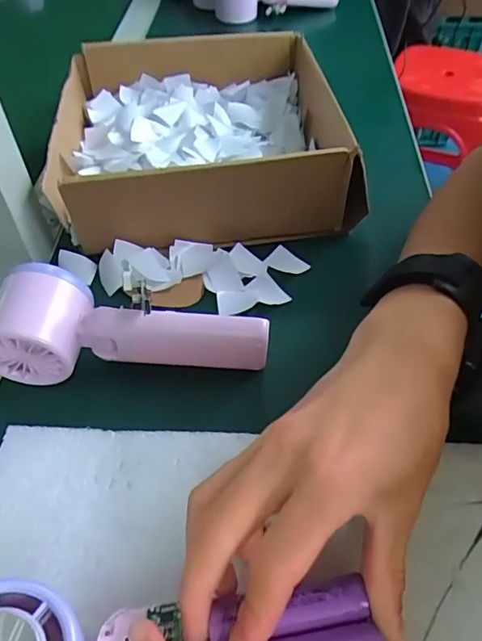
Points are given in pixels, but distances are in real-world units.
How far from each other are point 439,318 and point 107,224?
23.0 cm

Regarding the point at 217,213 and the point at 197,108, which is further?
the point at 197,108

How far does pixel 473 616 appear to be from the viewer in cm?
22.9

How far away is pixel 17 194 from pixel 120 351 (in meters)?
0.130

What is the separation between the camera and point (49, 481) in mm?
269

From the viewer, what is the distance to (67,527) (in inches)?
10.03

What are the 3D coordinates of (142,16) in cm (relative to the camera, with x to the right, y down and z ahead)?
(-13.9, -43.1, 72.8)

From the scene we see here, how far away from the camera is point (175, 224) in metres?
0.371

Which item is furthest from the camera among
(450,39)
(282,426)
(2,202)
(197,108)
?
(450,39)

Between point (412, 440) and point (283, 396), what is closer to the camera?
point (412, 440)

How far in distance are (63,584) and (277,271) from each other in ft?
0.774

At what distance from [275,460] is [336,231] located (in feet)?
0.797

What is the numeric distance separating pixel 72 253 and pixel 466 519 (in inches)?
11.91

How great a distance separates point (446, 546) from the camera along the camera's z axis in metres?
0.250

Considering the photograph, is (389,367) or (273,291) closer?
(389,367)

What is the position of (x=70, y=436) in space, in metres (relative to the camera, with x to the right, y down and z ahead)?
(-0.094, 0.064, 0.283)

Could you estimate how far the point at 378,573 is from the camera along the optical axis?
202 millimetres

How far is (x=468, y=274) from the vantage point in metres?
0.263

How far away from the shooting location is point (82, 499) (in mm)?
263

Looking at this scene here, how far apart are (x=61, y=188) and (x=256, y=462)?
0.228 meters

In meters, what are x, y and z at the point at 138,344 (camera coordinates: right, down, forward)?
(-0.060, 0.014, 0.301)

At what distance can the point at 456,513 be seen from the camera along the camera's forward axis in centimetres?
26.0

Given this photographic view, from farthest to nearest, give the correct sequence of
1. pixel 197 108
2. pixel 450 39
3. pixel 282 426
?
1. pixel 450 39
2. pixel 197 108
3. pixel 282 426
